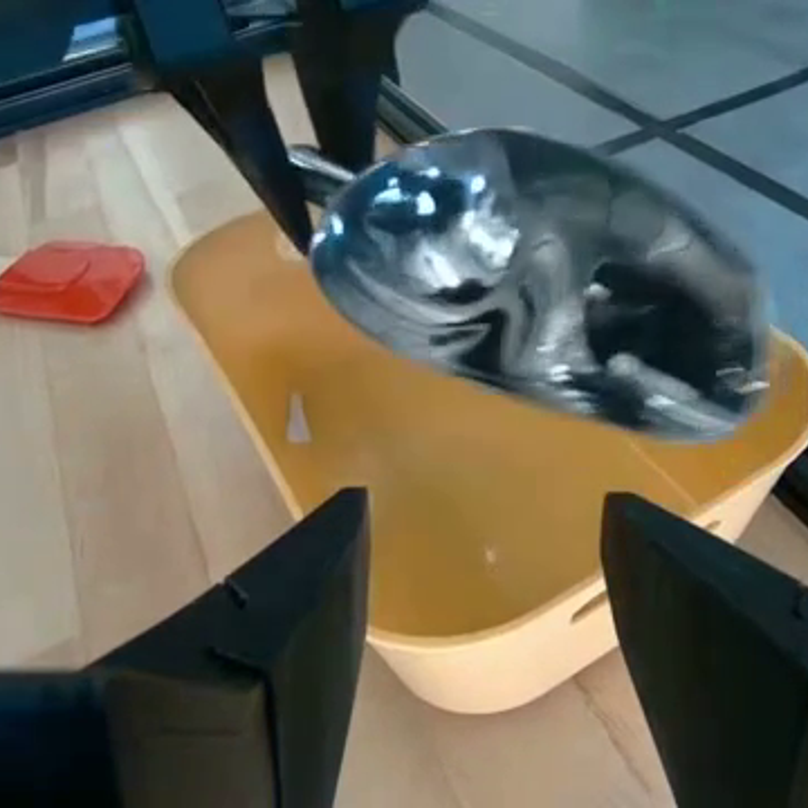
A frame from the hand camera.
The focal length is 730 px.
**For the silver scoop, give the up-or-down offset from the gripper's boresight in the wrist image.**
Up: 29 mm.

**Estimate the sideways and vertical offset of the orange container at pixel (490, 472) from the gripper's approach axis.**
Right: 15 mm, then down: 69 mm.

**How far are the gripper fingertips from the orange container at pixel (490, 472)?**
175 mm.

